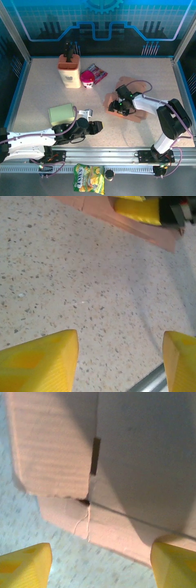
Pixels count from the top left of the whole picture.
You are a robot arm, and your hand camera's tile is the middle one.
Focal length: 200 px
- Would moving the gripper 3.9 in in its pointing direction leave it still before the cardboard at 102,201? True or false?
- True
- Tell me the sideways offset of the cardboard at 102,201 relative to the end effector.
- Left: 0.024 m
